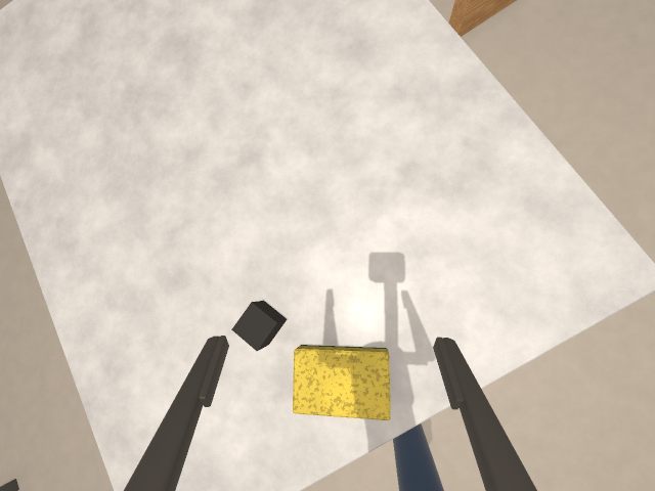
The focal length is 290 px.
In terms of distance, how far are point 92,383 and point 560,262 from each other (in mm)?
648

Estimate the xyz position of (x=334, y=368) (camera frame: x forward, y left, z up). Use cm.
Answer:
(34.7, -0.8, -14.6)

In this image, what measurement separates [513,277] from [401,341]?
15.6cm

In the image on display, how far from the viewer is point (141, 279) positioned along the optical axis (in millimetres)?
435

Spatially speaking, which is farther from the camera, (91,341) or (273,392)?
(91,341)

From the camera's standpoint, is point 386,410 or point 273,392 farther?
point 273,392

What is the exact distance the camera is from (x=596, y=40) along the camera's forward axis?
1232 millimetres

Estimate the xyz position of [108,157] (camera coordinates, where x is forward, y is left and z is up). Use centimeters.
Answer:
(47.4, 35.4, 14.3)

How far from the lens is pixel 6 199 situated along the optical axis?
160.7cm

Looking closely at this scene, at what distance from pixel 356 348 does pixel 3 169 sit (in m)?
0.665

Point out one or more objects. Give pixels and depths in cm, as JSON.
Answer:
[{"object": "sponge", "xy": [342, 382], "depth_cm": 34.4}, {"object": "cube", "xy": [259, 324], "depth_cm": 35.5}]

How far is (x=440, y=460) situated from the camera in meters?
1.108

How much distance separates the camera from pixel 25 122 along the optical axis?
0.513 m

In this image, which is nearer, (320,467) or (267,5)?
(320,467)

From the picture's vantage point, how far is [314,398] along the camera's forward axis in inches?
13.62

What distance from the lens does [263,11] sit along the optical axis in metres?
0.466

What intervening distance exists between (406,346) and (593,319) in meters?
0.212

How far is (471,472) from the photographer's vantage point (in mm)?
1088
